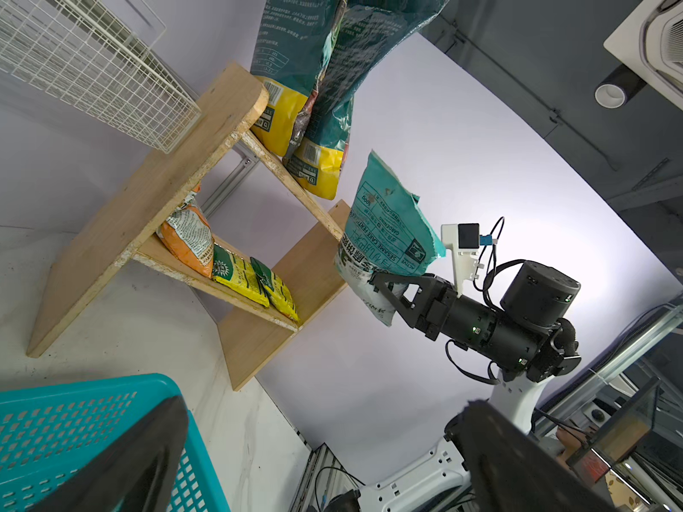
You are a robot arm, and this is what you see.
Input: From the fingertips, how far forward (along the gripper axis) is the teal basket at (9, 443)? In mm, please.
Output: Around 118 mm forward.
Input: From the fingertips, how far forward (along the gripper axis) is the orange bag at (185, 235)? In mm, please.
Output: Around 342 mm forward.
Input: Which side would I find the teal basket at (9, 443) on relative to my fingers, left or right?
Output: It's left for the teal basket at (9, 443).
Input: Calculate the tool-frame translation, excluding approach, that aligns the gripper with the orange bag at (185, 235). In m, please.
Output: Aligning the claw with the orange bag at (185, 235) in the gripper's frame takes 0.218 m to the left and 0.090 m down.
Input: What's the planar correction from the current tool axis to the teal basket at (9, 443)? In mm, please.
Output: You'd move 327 mm to the left and 209 mm down.
